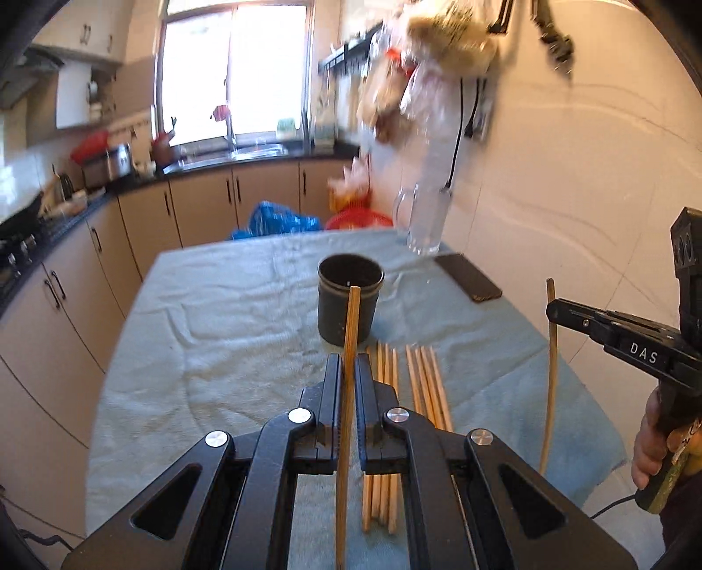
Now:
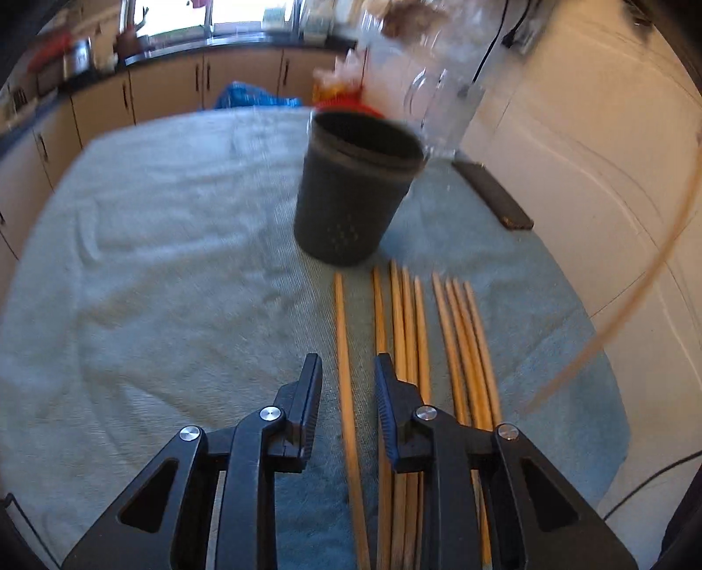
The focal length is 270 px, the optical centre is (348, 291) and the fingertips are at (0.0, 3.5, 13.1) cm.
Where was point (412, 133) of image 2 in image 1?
[378, 264]
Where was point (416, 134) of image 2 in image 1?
[379, 264]
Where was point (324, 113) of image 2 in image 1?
[326, 262]
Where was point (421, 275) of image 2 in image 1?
[398, 347]
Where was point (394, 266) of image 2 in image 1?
[379, 344]
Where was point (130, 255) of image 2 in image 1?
[217, 342]
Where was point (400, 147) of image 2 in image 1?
[371, 275]
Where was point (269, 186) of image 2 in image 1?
[301, 301]
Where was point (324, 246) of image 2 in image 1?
[334, 336]
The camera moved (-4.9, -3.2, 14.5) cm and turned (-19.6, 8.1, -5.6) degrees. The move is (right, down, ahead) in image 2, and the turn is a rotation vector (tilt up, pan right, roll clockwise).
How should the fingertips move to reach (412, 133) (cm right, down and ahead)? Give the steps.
In image 1: (378, 264)
Lens distortion: too large to triangulate
Depth ≈ 16.9 cm
Right of the camera ≈ 4.6 cm
Down from the camera ≈ -11.5 cm
Offset = (right, down, depth) - fingertips = (4.6, -11.5, 16.9) - (0.0, 3.5, 13.1) = (4.6, -15.0, 3.8) cm
Between the fingers? no
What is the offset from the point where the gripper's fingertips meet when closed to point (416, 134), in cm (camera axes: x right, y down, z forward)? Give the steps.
In image 1: (379, 264)
Lens distortion: too large to triangulate
Depth ≈ 16.9 cm
Right of the camera ≈ 4.9 cm
Down from the camera ≈ -11.5 cm
Offset = (right, down, depth) - fingertips = (4.9, -11.5, 16.9) - (0.0, 3.5, 13.1) = (4.9, -15.0, 3.8) cm
Between the fingers? no
